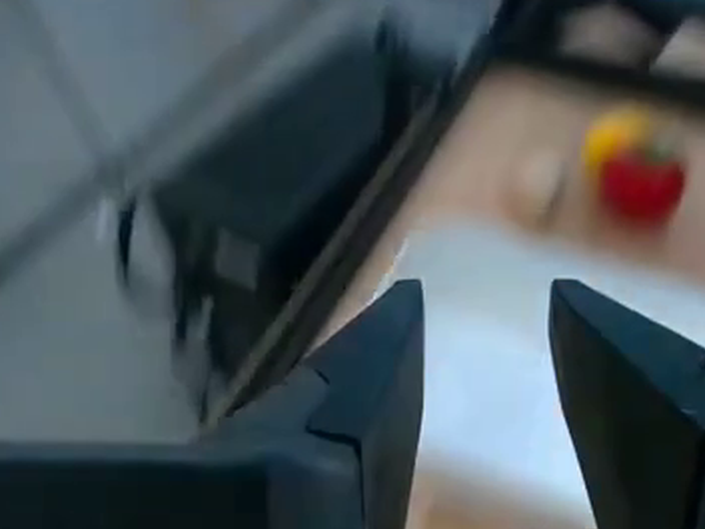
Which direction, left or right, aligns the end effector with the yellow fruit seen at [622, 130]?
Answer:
Right
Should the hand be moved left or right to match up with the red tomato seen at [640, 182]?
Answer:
Right
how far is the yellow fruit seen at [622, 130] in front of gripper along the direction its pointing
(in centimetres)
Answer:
41.7 centimetres
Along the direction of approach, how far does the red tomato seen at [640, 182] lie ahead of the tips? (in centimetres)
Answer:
37.4 centimetres
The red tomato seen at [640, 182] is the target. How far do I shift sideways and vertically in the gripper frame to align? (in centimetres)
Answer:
Right: 14.8 centimetres and down: 9.5 centimetres
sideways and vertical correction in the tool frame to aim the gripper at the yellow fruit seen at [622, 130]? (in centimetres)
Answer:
Right: 14.3 centimetres and down: 6.4 centimetres
